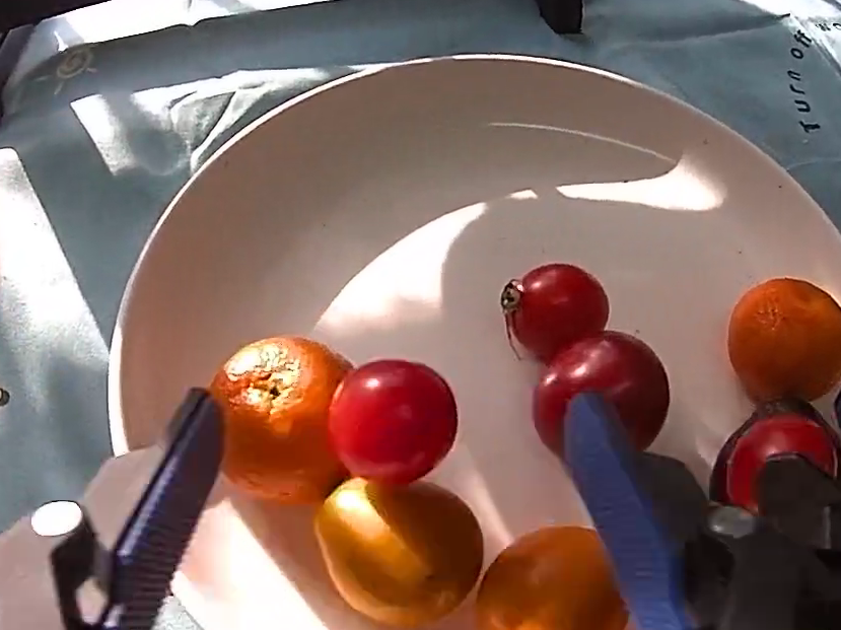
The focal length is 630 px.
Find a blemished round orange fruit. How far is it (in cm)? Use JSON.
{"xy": [789, 340], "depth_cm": 16.4}
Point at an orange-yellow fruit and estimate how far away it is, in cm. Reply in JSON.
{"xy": [553, 610], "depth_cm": 11.6}
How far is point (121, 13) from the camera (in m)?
0.36
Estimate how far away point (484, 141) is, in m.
0.26
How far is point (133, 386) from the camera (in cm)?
16.2
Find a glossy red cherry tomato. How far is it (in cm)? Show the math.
Location: (395, 417)
Opposite edges: (328, 422), (457, 422)
Size in the image = 457 - 328 = 129 px
Real size ≈ 2.7 cm
Depth = focal length · real size / size in the image = 630 · 2.7 / 129 = 13.2 cm
